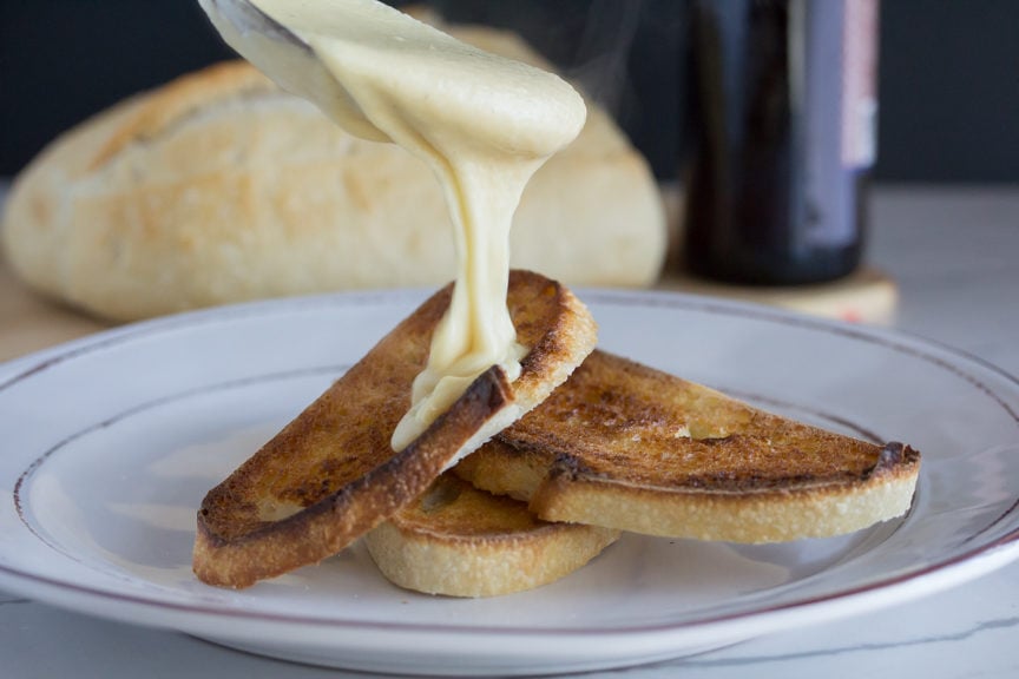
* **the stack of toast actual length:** 16 centimeters
